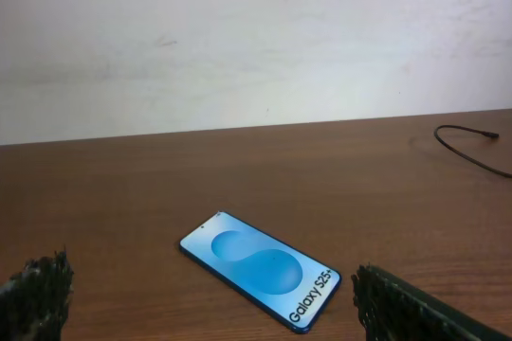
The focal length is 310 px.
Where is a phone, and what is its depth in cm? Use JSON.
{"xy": [284, 280], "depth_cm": 29.1}
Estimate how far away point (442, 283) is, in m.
0.286
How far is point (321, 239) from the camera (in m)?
0.347
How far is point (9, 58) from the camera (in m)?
0.542
